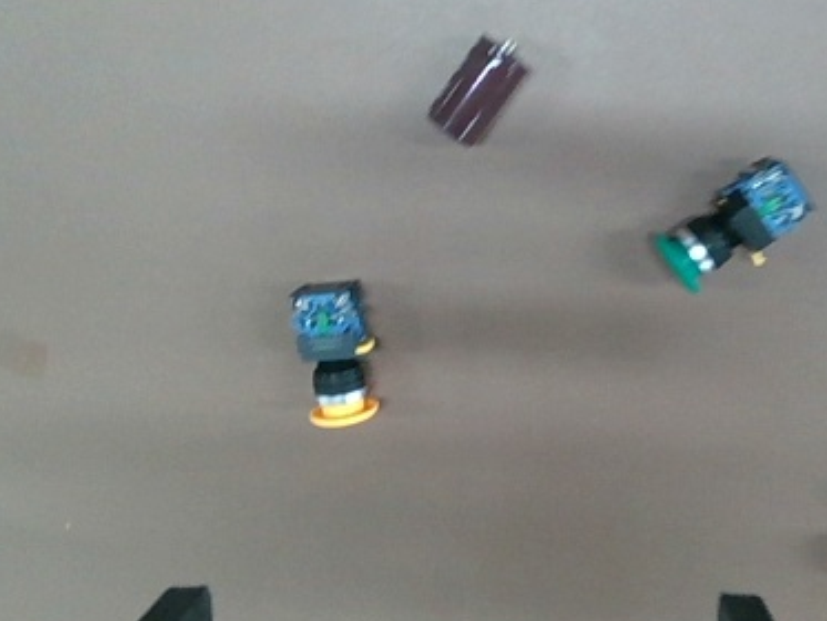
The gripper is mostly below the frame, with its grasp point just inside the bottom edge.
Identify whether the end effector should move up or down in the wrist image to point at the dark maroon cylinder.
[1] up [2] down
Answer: 1
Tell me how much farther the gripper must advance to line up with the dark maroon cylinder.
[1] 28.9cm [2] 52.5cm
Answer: 1
